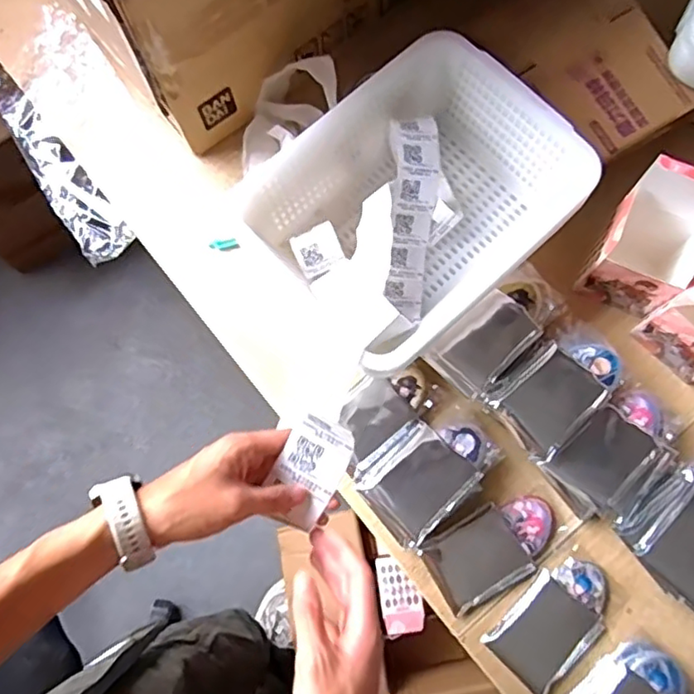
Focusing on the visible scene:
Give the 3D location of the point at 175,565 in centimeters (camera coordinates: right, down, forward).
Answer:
(-39.4, 50.3, 138.7)

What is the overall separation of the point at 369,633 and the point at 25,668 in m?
0.78

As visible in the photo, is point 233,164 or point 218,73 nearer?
point 218,73

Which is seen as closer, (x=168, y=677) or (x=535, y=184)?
(x=168, y=677)

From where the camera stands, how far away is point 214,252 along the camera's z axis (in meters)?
0.78

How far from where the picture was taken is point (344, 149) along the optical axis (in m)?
0.71

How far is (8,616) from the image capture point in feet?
1.23

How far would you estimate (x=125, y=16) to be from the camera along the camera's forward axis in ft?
1.89

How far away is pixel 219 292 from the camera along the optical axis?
780 mm

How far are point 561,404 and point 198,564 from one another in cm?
105.4

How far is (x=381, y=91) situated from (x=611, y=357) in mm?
396

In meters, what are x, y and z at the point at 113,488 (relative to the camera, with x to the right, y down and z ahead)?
(-0.161, 0.097, 0.413)

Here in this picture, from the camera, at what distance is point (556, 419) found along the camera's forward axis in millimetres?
656

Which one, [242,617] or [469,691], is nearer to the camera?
[242,617]

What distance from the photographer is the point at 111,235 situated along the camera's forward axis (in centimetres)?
80.2

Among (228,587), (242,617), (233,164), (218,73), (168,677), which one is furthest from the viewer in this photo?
(228,587)

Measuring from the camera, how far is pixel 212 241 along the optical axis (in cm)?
78.1

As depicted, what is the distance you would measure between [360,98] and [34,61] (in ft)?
1.60

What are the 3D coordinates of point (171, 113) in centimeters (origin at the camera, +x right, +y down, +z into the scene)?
(-20.8, -27.8, 71.4)

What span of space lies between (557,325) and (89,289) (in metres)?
1.25

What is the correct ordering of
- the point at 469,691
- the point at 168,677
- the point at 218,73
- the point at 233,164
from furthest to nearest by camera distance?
the point at 469,691 → the point at 233,164 → the point at 218,73 → the point at 168,677

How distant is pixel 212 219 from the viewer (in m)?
0.79

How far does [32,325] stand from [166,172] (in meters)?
0.97
